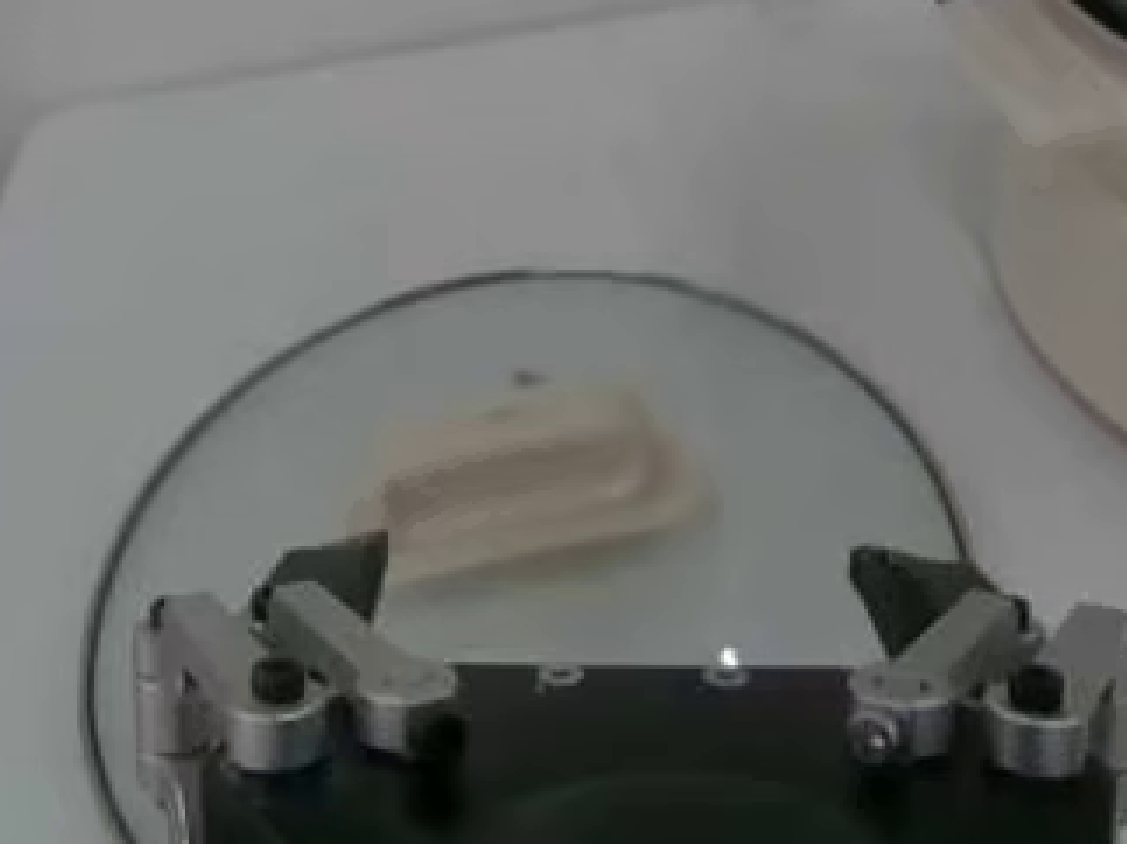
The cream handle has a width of 4.8 centimetres.
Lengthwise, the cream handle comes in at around 10.2 centimetres.
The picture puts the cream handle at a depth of 34.4 centimetres.
